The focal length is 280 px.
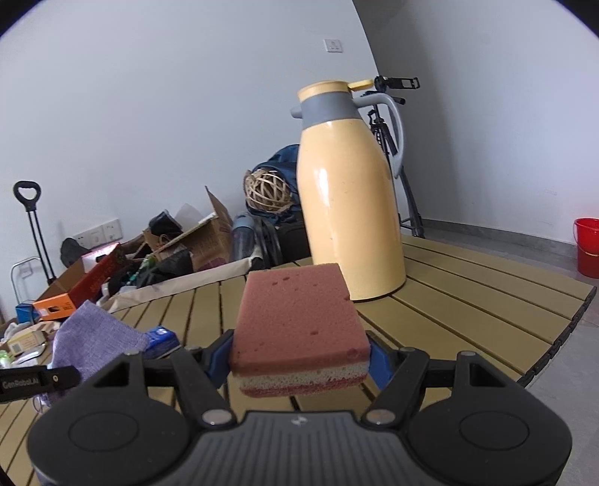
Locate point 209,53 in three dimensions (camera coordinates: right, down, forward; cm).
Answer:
(-42.6, -100.9, 95.2)

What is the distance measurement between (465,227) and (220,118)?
2106mm

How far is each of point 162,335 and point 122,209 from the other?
37.75 inches

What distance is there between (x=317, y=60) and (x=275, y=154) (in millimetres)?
622

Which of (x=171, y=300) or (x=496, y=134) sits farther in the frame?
(x=496, y=134)

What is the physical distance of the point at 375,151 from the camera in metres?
0.34

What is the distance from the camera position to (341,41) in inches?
43.56

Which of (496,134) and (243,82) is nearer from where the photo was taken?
(243,82)

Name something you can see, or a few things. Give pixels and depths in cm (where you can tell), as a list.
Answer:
- small blue box (161, 337): 33.7 cm
- red bucket (588, 247)
- pink sponge (298, 322): 13.6 cm

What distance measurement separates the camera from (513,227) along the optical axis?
1.67m

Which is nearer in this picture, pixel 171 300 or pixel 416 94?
pixel 171 300

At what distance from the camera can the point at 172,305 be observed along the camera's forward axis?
0.54 metres

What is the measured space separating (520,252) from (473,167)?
0.78 meters

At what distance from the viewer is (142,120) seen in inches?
37.19

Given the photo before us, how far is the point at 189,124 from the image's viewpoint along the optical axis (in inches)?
39.96

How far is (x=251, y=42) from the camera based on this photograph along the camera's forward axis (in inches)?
39.04

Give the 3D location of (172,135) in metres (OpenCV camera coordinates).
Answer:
(-0.554, -0.575, 1.005)

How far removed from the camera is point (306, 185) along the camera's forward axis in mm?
375
